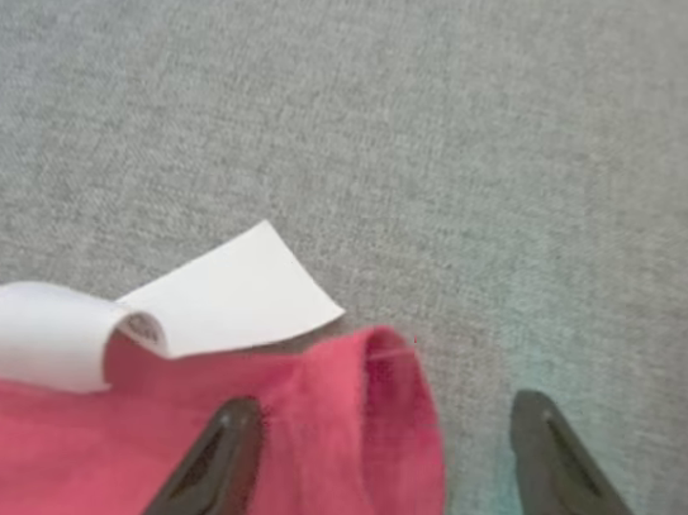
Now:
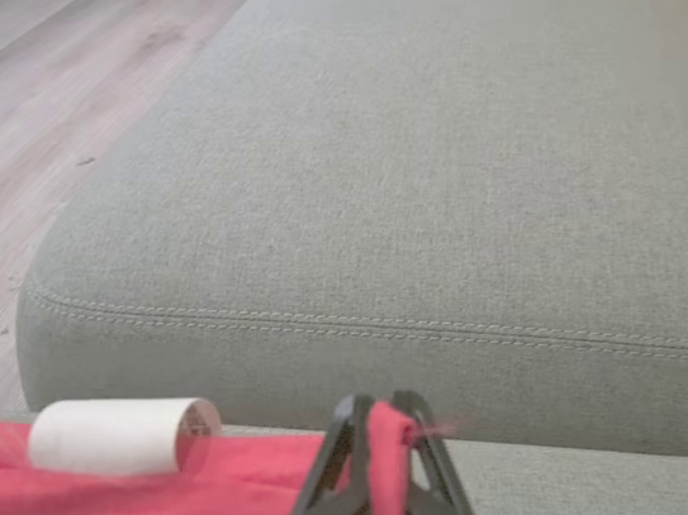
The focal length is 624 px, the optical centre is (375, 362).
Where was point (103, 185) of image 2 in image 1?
out of view
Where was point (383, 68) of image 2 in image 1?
out of view
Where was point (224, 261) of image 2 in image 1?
out of view
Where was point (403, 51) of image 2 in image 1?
out of view
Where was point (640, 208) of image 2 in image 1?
out of view
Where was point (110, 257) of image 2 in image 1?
out of view
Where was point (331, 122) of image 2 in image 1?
out of view
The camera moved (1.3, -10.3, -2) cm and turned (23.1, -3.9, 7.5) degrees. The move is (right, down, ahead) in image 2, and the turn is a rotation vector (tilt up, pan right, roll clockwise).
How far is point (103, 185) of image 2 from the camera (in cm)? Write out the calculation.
Match in image 1: out of view, so can't triangulate
Depth ≈ 44.3 cm
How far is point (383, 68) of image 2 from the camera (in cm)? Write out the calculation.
Match in image 1: out of view, so can't triangulate
Depth ≈ 50.9 cm
